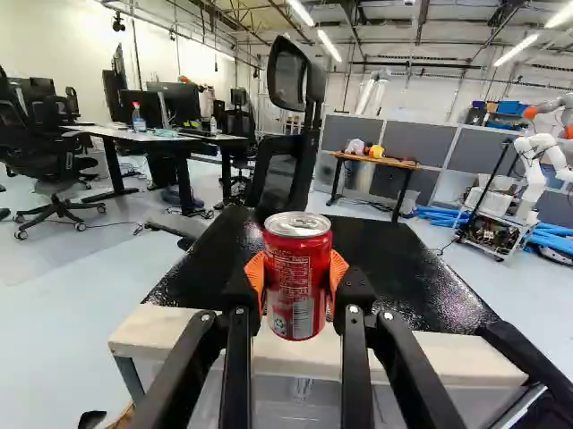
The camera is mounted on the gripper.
Question: As seen in the photo, which lies farther from the camera: the spot at x=134, y=323 or the spot at x=493, y=28?
Answer: The spot at x=493, y=28

Question: Need depth of the spot at x=295, y=349 from the camera. Report lengths in feet.
Answer: ~0.7 ft

Question: How much distance separates the camera from the spot at x=157, y=186? Report lengths in feet.
Answer: ~10.1 ft

Question: Pick the nearer of the spot at x=158, y=46 and the spot at x=268, y=159.
Answer: The spot at x=268, y=159

Question: Kindly provide the distance between the spot at x=268, y=159 and the spot at x=295, y=349. Report lengths in feet.
Answer: ~1.8 ft

Question: Range to the spot at x=465, y=53? Report lengths in feet.
Answer: ~18.3 ft

Question: Now find how far the spot at x=465, y=53 is from the spot at x=493, y=28. Report lengths in feet.
Answer: ~2.5 ft

